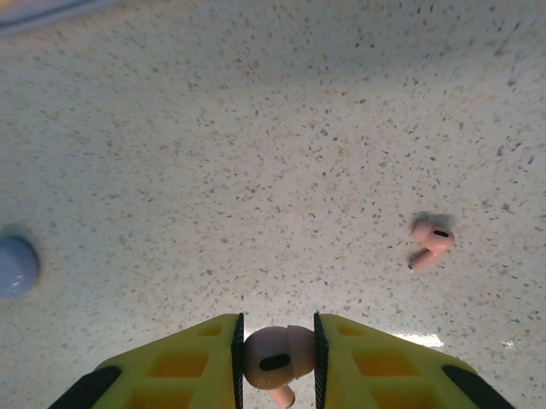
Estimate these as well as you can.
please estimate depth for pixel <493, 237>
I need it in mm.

191 millimetres

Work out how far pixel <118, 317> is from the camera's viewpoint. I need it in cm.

26.2 centimetres

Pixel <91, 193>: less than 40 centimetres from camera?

yep

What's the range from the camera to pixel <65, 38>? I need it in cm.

23.6 centimetres

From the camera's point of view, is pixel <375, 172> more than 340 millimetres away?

nope

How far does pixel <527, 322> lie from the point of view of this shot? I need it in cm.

19.3 centimetres

